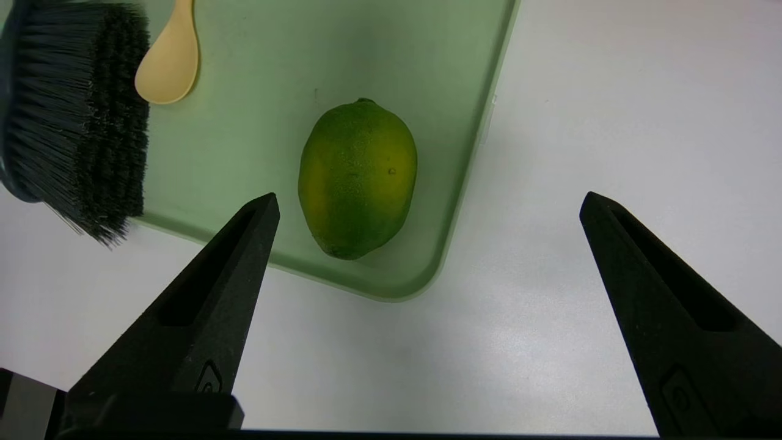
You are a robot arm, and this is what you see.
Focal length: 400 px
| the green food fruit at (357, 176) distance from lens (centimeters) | 18.7 |
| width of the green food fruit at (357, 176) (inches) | 2.3 |
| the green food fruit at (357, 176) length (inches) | 3.3 |
